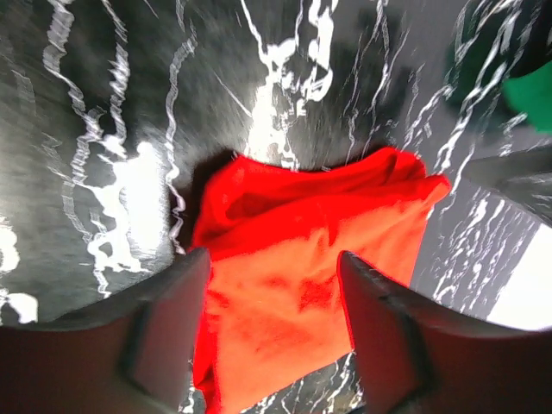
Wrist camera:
Would moving the gripper 3 cm in its pointing direction leave it still before the red cloth at [274, 226]? Answer: Yes
